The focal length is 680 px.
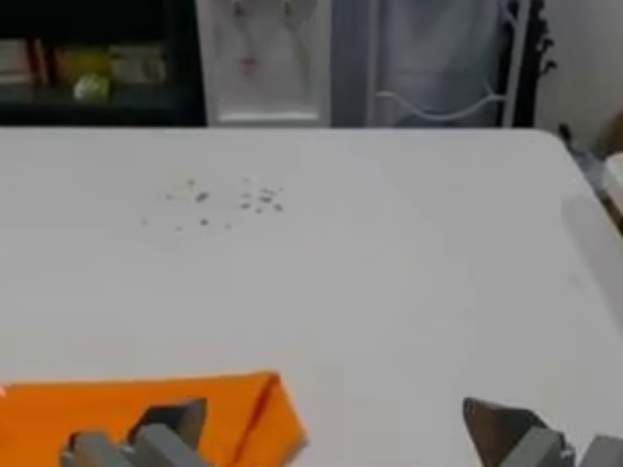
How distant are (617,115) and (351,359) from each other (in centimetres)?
178.8

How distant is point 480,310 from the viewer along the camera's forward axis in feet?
1.470

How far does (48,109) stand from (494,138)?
1347 millimetres

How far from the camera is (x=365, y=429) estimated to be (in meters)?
0.362

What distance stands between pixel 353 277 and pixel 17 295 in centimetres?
23.6

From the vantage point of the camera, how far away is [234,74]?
1576 millimetres

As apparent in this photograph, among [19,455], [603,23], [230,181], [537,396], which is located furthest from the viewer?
[603,23]

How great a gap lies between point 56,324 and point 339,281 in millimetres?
192

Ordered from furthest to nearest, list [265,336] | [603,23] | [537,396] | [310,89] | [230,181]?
[603,23] > [310,89] > [230,181] > [265,336] > [537,396]

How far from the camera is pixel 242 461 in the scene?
34.3cm

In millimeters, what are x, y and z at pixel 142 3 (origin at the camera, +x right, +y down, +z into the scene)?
(-454, -615, 1830)

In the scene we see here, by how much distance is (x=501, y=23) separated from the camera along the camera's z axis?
181.6 centimetres

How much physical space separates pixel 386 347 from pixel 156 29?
1640 mm

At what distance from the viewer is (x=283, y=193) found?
1.936ft

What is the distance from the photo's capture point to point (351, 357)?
412 millimetres

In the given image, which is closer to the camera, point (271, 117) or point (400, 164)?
point (400, 164)

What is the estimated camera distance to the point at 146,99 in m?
1.727

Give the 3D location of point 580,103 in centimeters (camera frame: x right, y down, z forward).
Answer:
(75.8, -36.5, 192.9)

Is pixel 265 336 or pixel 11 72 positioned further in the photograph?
pixel 11 72

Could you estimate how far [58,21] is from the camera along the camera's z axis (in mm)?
1864

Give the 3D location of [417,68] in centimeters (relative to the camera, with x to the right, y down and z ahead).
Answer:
(29.1, -45.6, 190.3)

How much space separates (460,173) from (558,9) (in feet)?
4.599

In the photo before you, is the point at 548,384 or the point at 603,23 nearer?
the point at 548,384
